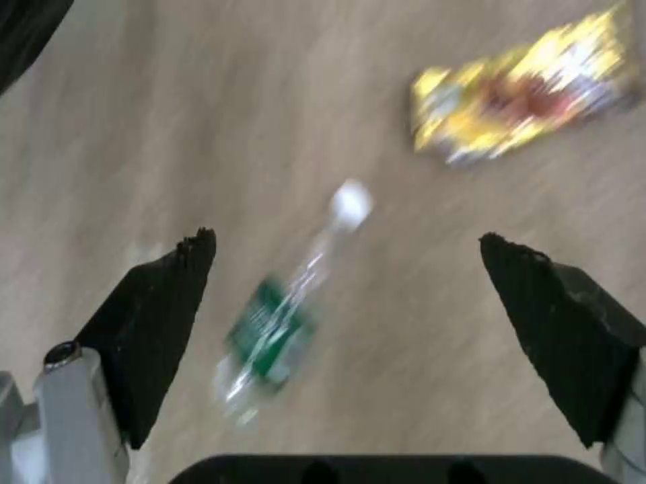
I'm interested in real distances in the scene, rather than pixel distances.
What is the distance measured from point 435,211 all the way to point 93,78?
0.393 meters

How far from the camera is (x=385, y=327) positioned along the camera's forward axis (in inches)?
12.65

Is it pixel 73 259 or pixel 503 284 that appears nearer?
pixel 503 284

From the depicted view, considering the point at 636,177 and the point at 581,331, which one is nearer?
the point at 581,331

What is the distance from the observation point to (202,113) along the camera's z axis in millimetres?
355

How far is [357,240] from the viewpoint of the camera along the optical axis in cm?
33.2

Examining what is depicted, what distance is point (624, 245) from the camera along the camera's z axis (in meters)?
0.320

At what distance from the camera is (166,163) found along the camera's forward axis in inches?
13.83

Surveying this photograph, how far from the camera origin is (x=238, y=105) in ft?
1.163

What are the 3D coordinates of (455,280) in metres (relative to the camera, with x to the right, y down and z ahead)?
(0.131, 0.028, 0.324)

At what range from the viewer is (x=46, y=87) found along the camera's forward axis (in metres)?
0.366

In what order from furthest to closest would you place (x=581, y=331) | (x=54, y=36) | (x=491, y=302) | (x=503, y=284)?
(x=54, y=36) > (x=491, y=302) > (x=503, y=284) > (x=581, y=331)

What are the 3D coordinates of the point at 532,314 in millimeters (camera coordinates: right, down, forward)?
(63, 16, 98)

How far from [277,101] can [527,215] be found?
0.900ft

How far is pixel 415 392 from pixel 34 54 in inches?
19.86

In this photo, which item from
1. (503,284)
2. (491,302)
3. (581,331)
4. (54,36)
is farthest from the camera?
(54,36)

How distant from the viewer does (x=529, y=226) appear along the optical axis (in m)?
0.326

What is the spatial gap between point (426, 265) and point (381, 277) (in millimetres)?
45

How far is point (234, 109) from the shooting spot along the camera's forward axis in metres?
0.354

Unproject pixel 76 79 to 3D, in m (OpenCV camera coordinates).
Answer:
(-0.281, -0.139, 0.366)

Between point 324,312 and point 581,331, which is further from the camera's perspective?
point 324,312

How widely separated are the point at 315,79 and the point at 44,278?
0.331 m

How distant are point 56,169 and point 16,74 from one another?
101 millimetres
